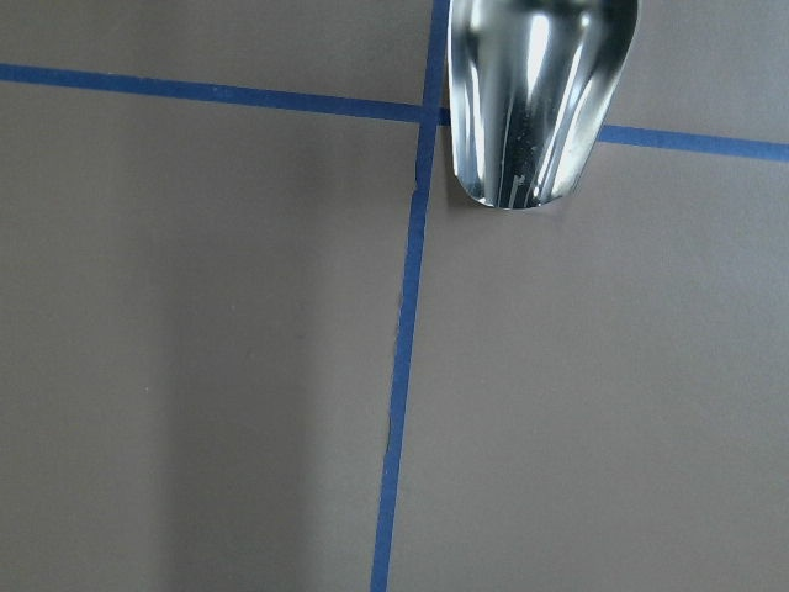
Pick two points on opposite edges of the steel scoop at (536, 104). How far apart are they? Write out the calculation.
True span ≈ 8.4 cm
Edges: (450, 104), (609, 104)
Span in pixels = 609 - 450 = 159 px
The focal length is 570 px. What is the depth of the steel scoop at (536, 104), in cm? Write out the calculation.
Distance from the camera = focal length · true span / span in pixels = 570 · 8.4 / 159 = 30.1 cm
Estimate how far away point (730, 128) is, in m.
0.33
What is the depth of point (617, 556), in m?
0.35
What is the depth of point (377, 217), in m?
0.34
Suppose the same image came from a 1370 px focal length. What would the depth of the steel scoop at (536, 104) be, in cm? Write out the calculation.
Distance from the camera = focal length · true span / span in pixels = 1370 · 8.4 / 159 = 72.4 cm
